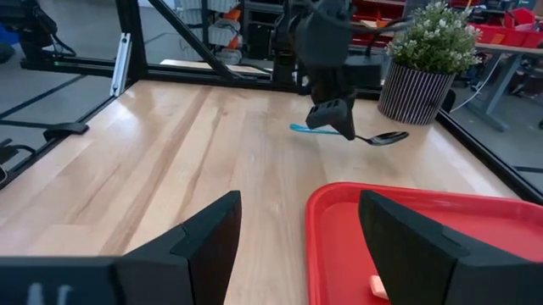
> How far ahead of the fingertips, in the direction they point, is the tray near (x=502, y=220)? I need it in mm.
204 millimetres.
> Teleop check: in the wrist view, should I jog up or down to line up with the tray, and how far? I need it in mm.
150 millimetres down.
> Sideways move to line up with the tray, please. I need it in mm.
289 millimetres right.
